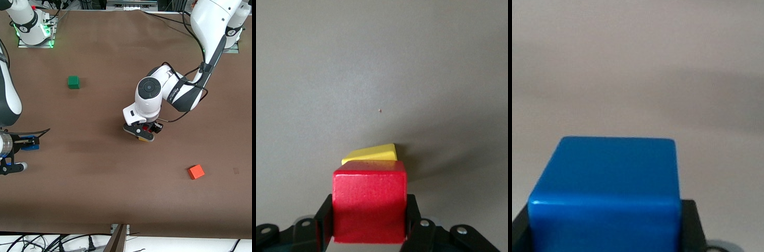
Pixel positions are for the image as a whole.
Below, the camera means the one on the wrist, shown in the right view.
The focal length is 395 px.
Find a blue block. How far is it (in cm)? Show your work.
Position in the image: (605, 225)
Endpoints: (529, 224), (678, 228)
Apparent span = sqrt((678 - 529)^2 + (228 - 224)^2) = 149 px
Real span ≈ 5.1 cm
Distance from the camera = focal length * real span / apparent span = 395 * 5.1 / 149 = 13.5 cm
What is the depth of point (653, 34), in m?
0.332
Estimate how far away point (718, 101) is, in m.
0.349
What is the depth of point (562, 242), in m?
0.130
